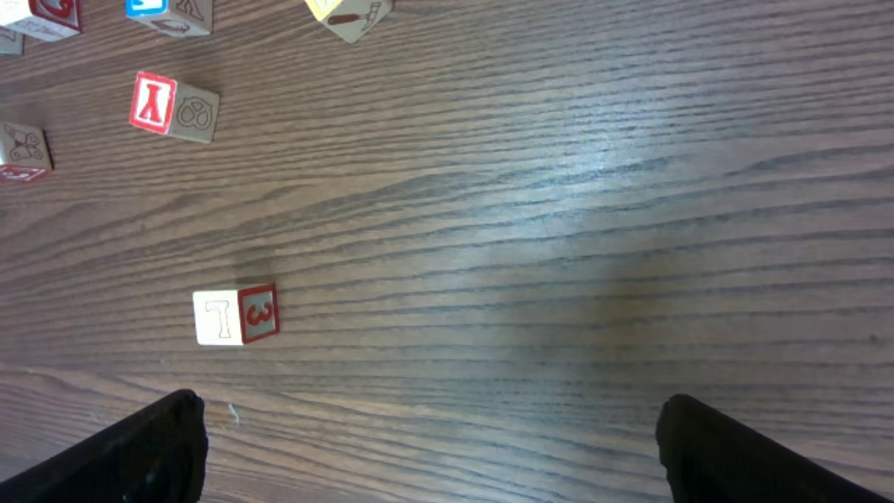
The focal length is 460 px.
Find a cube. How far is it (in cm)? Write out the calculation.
Position in the image: (238, 313)
Edge pixels: (234, 289), (239, 343)
Span in pixels = √((239 − 234)² + (343 − 289)²) = 54 px
Physical span ≈ 2.9 cm
Depth = focal length × physical span ÷ span in pixels = 460 × 2.9 ÷ 54 = 24.7 cm
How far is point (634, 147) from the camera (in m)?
0.197
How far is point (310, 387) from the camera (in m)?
0.259
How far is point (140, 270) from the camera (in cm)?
29.8
